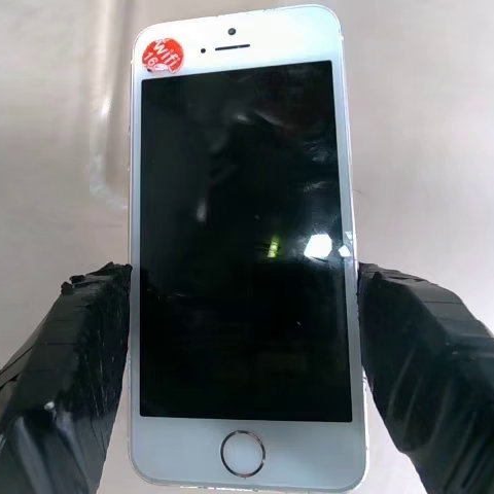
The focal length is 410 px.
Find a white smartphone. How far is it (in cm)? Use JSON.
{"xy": [240, 247], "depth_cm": 9.6}
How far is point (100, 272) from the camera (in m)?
0.097
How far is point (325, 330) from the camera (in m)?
0.090
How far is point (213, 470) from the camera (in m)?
0.090
